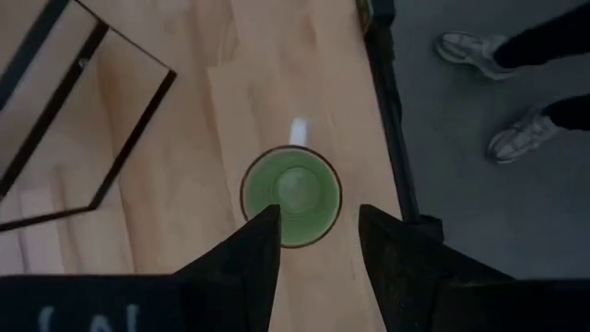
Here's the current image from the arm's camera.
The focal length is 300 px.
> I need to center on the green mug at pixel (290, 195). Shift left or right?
Left, I think.
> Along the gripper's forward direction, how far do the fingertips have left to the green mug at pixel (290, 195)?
Still 0.155 metres.
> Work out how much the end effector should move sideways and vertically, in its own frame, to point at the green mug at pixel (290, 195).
Go 0.016 metres to the left and 0.062 metres down.
